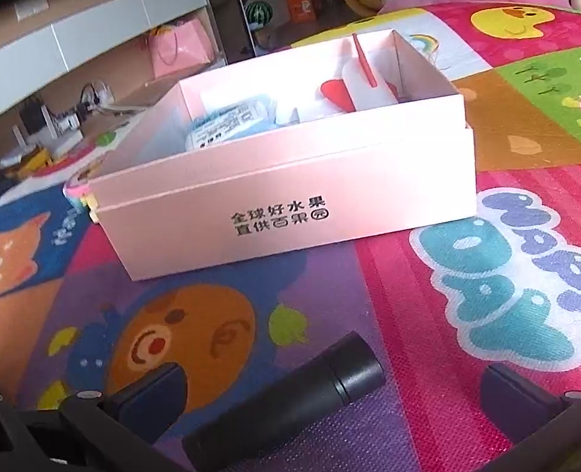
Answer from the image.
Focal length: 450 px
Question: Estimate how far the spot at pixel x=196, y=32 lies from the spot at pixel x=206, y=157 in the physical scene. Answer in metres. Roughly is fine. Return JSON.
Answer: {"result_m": 2.21}

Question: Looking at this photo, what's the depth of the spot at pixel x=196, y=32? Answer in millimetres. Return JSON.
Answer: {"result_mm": 2121}

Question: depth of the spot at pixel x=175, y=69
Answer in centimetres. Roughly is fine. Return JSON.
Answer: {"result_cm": 219}

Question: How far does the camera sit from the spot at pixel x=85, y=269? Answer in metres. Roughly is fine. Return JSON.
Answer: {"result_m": 0.29}

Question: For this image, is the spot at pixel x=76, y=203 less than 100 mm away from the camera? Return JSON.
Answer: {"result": false}

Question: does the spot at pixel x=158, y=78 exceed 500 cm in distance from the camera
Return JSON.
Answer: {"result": false}

